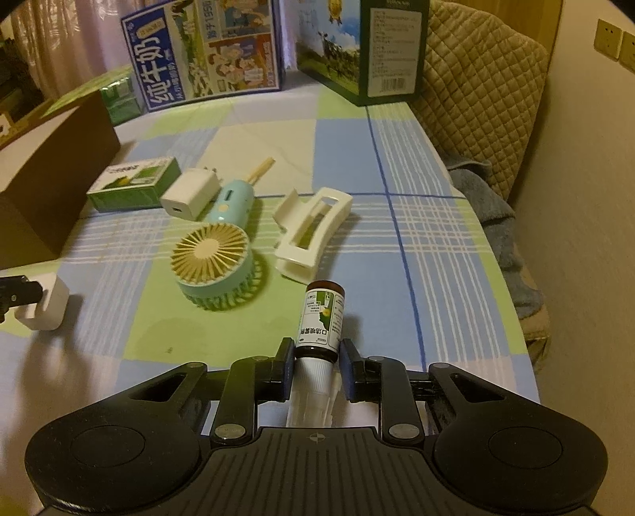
Operator: Where along the depth axis is the point at (88, 212), counting from the camera? A rough figure will do.
Robot: about 30 centimeters
Operator: Which is closer to the camera if you compare the point at (291, 51) and the point at (375, 60)?
Robot: the point at (375, 60)
Operator: Identify whichever of the point at (426, 187) and the point at (247, 203) lies farther from the camera.
Robot: the point at (426, 187)
